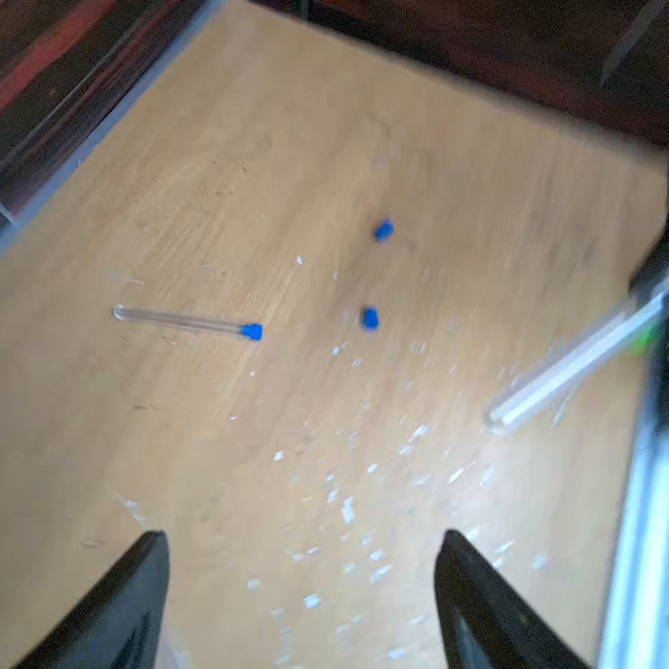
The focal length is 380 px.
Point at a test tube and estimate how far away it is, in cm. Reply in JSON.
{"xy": [152, 316], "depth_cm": 40.7}
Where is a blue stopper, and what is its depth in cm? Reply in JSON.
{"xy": [371, 324], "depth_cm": 41.2}
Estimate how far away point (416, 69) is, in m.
0.568
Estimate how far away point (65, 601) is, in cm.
31.5
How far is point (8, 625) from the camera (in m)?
0.307
